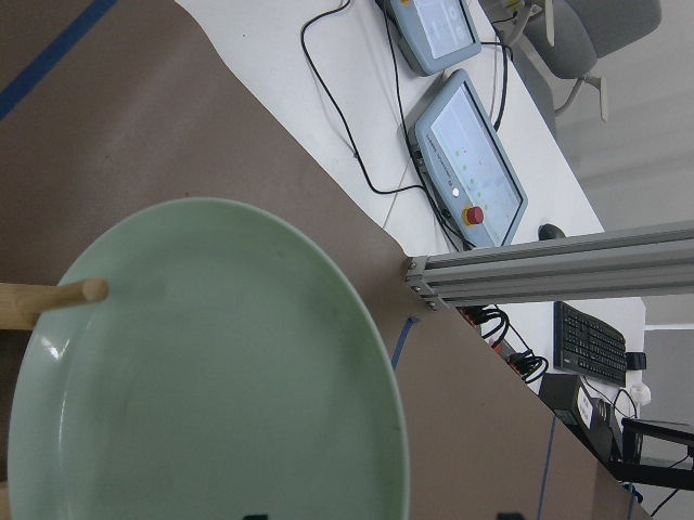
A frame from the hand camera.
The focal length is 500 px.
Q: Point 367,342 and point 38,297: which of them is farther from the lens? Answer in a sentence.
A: Between point 367,342 and point 38,297, the greater distance from the camera belongs to point 38,297.
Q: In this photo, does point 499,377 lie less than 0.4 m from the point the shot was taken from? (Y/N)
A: N
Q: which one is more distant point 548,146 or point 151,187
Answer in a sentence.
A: Between point 548,146 and point 151,187, the one lying at greater depth is point 548,146.
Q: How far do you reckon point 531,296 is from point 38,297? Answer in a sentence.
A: Measured in 3D, the distance from point 531,296 to point 38,297 is 0.418 m.
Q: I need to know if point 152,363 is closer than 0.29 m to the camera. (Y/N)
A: Y
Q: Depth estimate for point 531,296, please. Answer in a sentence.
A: Point 531,296 lies at roughly 0.491 m from the camera.
